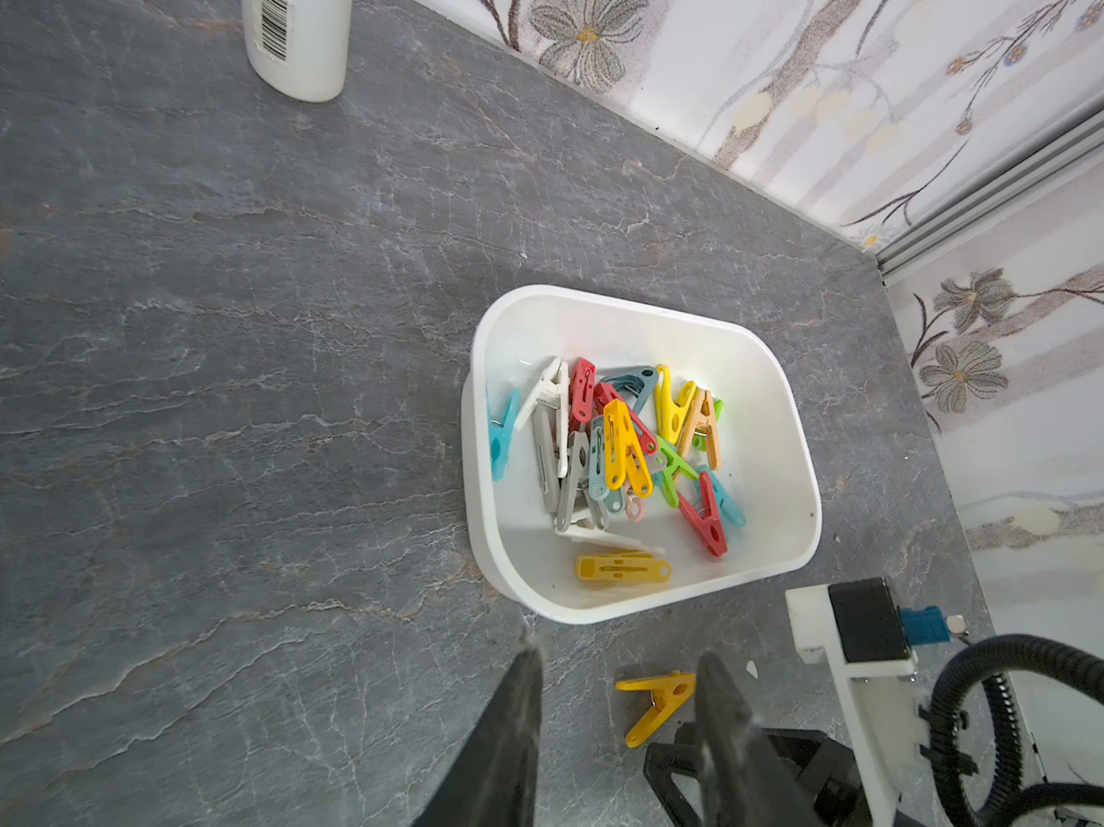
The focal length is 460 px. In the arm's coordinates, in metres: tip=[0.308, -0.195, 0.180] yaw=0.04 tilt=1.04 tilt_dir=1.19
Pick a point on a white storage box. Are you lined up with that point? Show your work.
White storage box: at (541, 322)
Spot straight below the gripper: (413, 655)
Error right in the picture ≈ 0.034 m
Error up in the picture ≈ 0.166 m
Picture right, in the arm's axes = (cos(yaw), sin(yaw)) = (cos(0.04), sin(0.04)) = (0.999, 0.040)
Picture up, in the arm's axes = (-sin(yaw), cos(yaw)) = (-0.040, 0.999)
Move = error right × picture right + error up × picture up = 0.034 × (0.999, 0.040) + 0.166 × (-0.040, 0.999) = (0.027, 0.167) m
New position = tip + move = (0.308, -0.195) + (0.027, 0.167) = (0.335, -0.028) m
Length of the move = √(0.027² + 0.167²) = 0.169 m
Lined up (within 0.02 m)? 0.169 ≥ 0.02, so no
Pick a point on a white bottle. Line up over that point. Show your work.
White bottle: at (297, 31)
Spot straight below the gripper: (413, 655)
Error right in the picture ≈ -0.119 m
Error up in the picture ≈ 0.280 m
Picture right, in the arm's axes = (cos(yaw), sin(yaw)) = (cos(0.04), sin(0.04)) = (0.999, 0.040)
Picture up, in the arm's axes = (-sin(yaw), cos(yaw)) = (-0.040, 0.999)
Move = error right × picture right + error up × picture up = -0.119 × (0.999, 0.040) + 0.280 × (-0.040, 0.999) = (-0.130, 0.275) m
New position = tip + move = (0.308, -0.195) + (-0.130, 0.275) = (0.178, 0.080) m
Length of the move = √((-0.130)² + 0.275²) = 0.304 m
Lined up before moving (within 0.02 m)? 0.304 ≥ 0.02, so no
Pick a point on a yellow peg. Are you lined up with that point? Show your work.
Yellow peg: at (670, 687)
Spot straight below the gripper: (413, 655)
Error right in the picture ≈ 0.145 m
Error up in the picture ≈ -0.018 m
Picture right, in the arm's axes = (cos(yaw), sin(yaw)) = (cos(0.04), sin(0.04)) = (0.999, 0.040)
Picture up, in the arm's axes = (-sin(yaw), cos(yaw)) = (-0.040, 0.999)
Move = error right × picture right + error up × picture up = 0.145 × (0.999, 0.040) + (-0.018) × (-0.040, 0.999) = (0.146, -0.012) m
New position = tip + move = (0.308, -0.195) + (0.146, -0.012) = (0.454, -0.207) m
Length of the move = √(0.146² + (-0.012)²) = 0.146 m
Lined up (within 0.02 m)? 0.146 ≥ 0.02, so no
